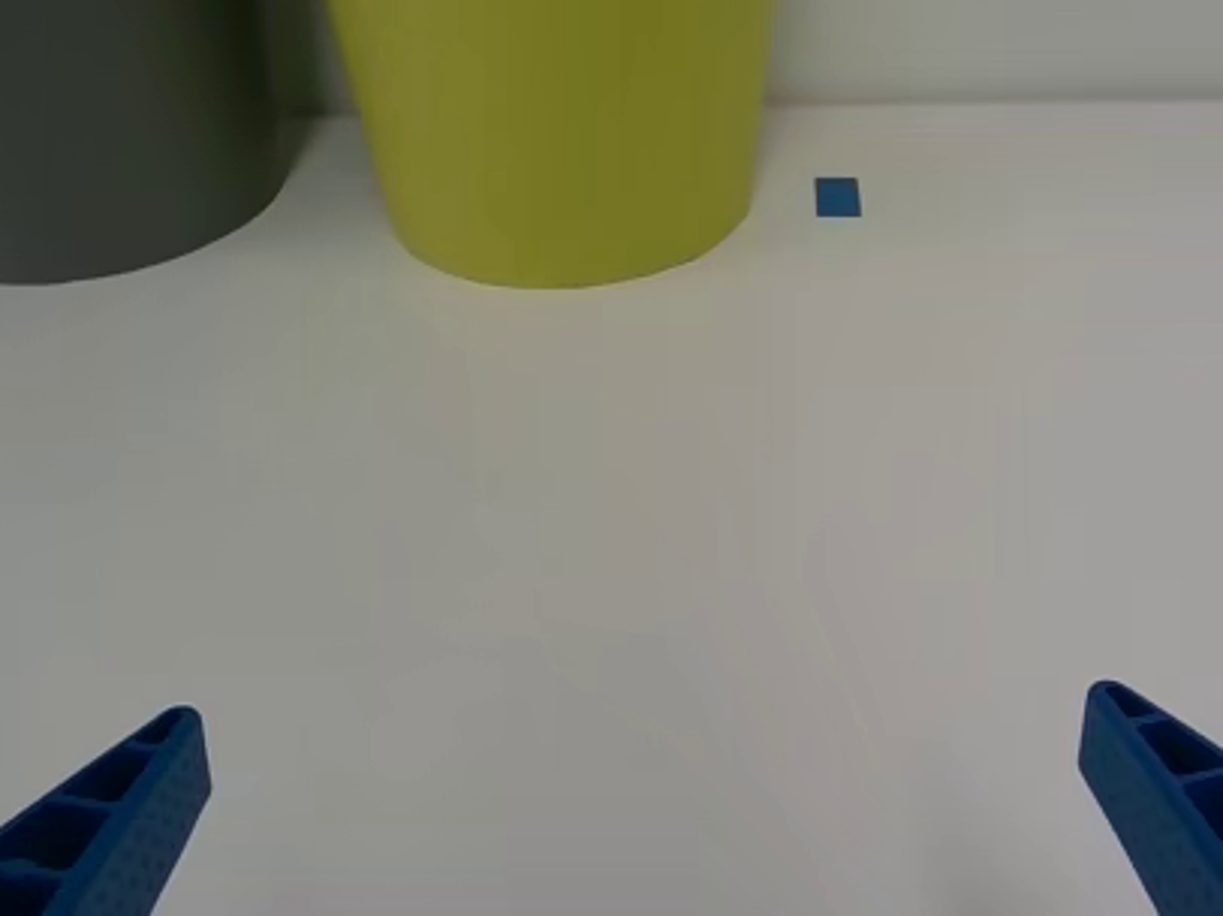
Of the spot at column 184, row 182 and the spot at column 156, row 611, the spot at column 184, row 182 is higher.
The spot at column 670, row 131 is 6.0 cm above the table.
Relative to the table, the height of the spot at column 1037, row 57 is 2.3 cm.
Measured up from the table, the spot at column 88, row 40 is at 9.8 cm.
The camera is 23.2 cm above the table.
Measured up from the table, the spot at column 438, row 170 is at 4.8 cm.
